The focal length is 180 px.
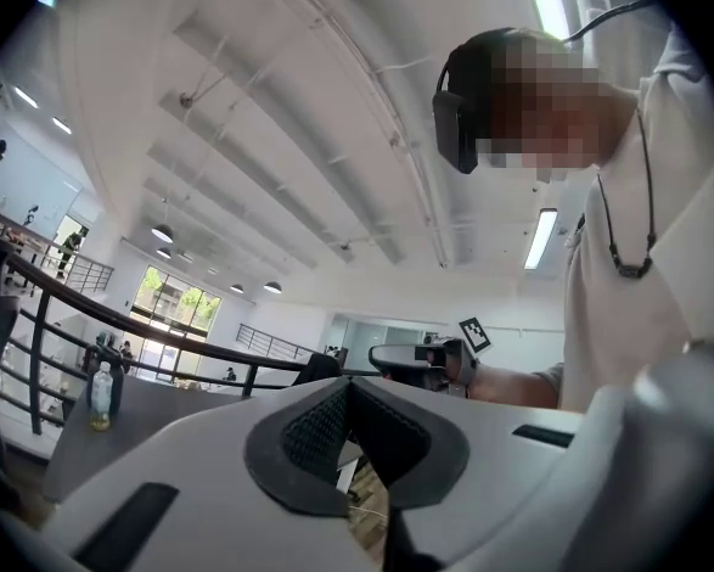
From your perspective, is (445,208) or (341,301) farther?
(341,301)

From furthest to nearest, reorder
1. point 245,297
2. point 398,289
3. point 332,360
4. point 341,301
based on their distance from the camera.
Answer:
point 245,297
point 341,301
point 398,289
point 332,360

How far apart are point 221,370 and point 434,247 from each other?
7.413 metres

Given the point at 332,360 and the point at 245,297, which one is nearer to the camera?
the point at 332,360

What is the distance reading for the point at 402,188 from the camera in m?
2.399

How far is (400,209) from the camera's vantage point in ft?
9.194

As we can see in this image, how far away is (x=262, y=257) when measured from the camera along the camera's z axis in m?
5.190

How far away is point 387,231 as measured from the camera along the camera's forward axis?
335.7cm

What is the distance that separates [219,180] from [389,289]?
430.2cm

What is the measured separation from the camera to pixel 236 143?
6.968 feet

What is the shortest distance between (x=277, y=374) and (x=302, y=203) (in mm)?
3008

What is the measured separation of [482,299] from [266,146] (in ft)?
14.175

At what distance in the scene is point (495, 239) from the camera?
2.528m

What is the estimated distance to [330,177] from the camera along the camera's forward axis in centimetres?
233.8

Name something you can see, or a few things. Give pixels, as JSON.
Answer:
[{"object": "clear bottle", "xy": [101, 396]}]

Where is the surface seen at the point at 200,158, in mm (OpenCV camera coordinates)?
(-2869, -2371, 2366)

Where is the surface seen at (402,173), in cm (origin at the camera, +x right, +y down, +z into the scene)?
(59.3, -147.6, 218.0)

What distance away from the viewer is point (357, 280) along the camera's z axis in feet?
15.310
